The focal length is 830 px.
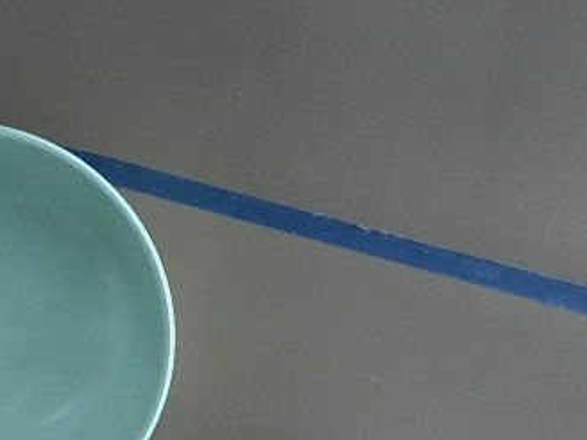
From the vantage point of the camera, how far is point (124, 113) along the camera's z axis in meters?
0.31

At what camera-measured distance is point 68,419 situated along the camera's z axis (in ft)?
0.98

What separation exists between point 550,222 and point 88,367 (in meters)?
0.18

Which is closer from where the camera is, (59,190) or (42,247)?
(59,190)

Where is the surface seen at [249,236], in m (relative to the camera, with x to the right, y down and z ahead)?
(-0.017, 0.007, 0.313)

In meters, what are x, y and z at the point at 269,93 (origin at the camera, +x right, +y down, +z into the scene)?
(-0.009, -0.047, 0.310)

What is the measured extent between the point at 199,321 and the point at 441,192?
0.340 ft

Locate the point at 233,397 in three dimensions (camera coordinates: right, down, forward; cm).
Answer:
(-2.3, 6.9, 31.6)

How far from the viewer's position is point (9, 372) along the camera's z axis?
0.31 metres

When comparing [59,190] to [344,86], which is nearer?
[59,190]

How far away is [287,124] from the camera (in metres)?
0.31

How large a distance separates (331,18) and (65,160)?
114mm

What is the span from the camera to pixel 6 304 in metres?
0.31

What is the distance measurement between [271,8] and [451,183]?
93 mm

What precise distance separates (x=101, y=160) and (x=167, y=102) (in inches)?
1.31

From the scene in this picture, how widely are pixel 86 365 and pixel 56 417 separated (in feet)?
0.07

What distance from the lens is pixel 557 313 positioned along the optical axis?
31.2cm

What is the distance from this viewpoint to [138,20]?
1.016 feet

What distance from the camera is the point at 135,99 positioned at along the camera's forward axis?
311 millimetres

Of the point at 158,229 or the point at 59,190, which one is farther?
the point at 158,229

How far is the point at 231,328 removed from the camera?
315 millimetres
